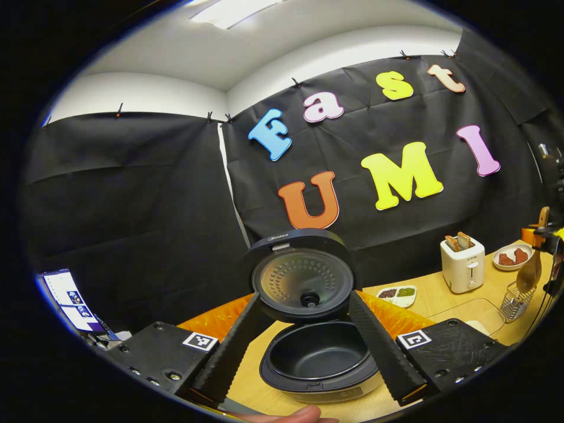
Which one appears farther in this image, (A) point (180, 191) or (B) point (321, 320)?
(A) point (180, 191)

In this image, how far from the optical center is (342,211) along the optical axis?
82.1 cm

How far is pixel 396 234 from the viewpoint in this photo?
2.233 feet

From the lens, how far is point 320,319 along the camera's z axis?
1.080 ft

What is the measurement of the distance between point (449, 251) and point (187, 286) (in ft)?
3.556

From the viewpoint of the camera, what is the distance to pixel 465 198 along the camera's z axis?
1.682 ft

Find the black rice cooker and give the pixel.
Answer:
[320,367]

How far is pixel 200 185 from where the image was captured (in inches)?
39.13

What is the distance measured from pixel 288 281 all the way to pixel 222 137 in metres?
1.216

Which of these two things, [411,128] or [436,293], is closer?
[436,293]

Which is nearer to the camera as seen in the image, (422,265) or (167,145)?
(422,265)

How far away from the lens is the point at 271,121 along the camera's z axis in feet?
3.457

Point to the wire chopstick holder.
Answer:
(514,302)

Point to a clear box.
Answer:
(467, 314)

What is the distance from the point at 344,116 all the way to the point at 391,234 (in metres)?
0.721

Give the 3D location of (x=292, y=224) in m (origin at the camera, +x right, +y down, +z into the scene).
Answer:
(0.053, 0.079, 0.981)

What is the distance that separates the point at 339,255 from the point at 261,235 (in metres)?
0.815

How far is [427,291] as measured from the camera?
419 mm

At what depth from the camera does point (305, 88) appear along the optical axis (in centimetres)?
95.7

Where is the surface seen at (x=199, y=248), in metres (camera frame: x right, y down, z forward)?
(-0.438, 0.213, 0.901)
